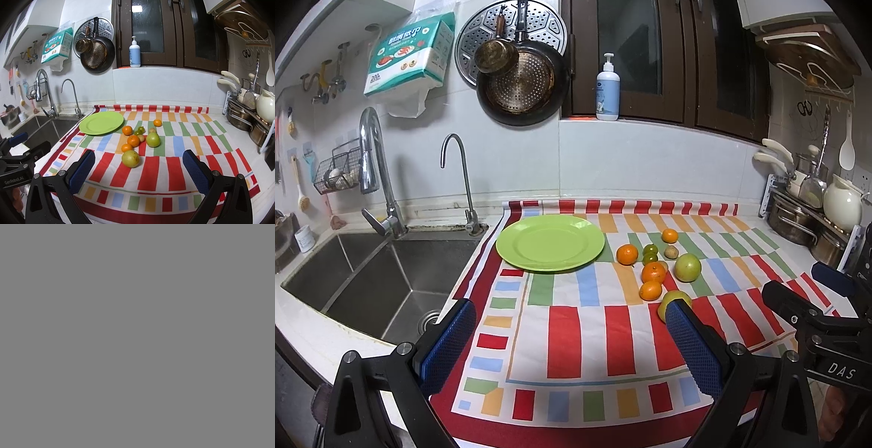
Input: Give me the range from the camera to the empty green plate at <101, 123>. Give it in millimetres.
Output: 501 millimeters
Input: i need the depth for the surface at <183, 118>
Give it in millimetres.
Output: 527 millimeters
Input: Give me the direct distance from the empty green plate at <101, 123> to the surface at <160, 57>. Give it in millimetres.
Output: 493 millimeters
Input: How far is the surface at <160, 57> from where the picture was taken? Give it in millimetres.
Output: 546 millimeters
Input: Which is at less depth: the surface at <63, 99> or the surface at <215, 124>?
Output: the surface at <215, 124>
